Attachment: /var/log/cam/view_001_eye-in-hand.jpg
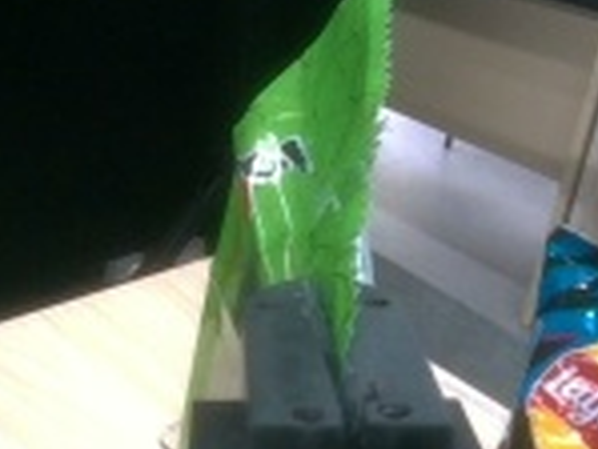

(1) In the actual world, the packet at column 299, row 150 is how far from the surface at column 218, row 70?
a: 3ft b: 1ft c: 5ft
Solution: c
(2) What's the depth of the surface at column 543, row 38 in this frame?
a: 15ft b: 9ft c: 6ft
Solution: c
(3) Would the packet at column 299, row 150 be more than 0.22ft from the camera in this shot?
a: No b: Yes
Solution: b
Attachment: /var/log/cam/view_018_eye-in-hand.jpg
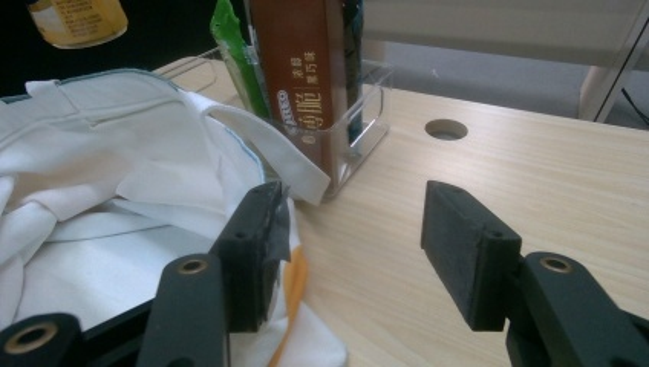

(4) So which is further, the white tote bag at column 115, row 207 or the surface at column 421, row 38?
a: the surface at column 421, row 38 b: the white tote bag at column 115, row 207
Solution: a
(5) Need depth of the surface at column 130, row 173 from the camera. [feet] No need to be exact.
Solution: 1ft.
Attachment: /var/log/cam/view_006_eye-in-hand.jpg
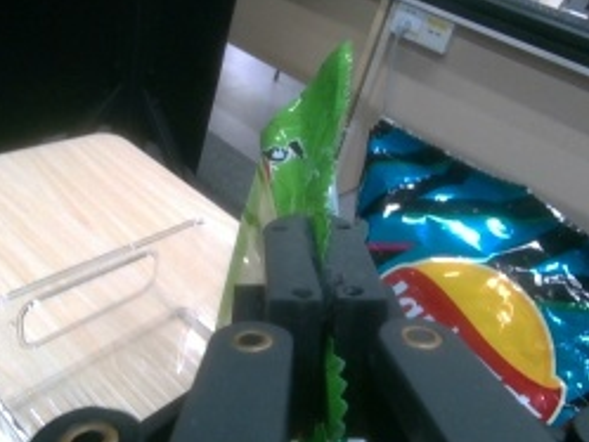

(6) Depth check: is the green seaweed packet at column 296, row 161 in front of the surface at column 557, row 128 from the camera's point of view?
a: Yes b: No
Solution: a
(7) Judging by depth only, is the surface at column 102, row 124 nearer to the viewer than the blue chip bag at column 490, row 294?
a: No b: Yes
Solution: a
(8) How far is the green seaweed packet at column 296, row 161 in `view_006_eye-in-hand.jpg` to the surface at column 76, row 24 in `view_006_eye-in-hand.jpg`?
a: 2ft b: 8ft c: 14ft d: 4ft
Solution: d
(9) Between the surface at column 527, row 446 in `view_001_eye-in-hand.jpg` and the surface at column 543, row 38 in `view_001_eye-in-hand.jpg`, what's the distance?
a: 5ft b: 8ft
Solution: a
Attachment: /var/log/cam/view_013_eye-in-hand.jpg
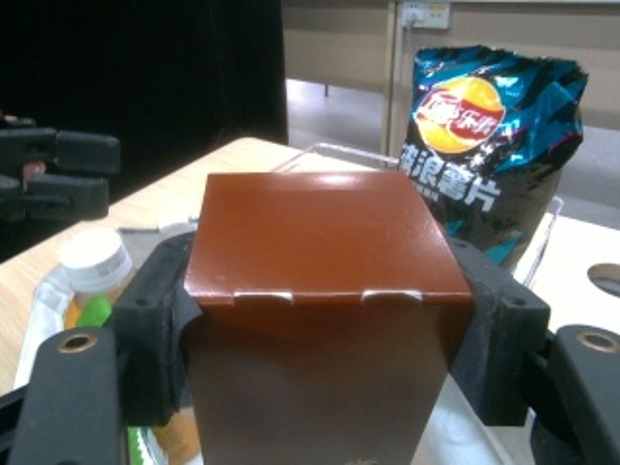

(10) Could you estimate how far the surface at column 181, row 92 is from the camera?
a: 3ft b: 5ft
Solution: b
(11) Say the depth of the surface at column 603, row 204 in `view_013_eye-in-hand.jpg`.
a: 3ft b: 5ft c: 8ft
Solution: b
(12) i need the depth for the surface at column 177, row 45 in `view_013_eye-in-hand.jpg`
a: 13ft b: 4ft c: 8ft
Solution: b
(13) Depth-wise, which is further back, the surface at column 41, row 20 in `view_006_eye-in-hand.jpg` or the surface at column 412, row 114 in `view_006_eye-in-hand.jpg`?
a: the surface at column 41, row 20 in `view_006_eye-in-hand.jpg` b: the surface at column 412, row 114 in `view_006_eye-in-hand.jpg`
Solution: b
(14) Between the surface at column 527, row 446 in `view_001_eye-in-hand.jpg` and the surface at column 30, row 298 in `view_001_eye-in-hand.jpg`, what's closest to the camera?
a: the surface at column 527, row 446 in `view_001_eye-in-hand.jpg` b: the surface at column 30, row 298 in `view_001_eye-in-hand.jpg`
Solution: a
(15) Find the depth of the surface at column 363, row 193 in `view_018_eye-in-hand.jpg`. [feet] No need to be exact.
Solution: 1ft.
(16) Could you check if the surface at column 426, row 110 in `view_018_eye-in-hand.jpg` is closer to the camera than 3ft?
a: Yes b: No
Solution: a
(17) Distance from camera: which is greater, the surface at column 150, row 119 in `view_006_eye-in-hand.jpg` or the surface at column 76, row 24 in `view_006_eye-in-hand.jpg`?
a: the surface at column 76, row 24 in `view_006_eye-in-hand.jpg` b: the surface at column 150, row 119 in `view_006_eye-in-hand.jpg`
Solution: b
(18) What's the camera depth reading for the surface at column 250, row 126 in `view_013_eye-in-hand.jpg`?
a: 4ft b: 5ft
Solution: b
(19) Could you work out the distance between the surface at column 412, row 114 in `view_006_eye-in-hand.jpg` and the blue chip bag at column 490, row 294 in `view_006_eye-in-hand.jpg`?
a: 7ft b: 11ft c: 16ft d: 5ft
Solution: d
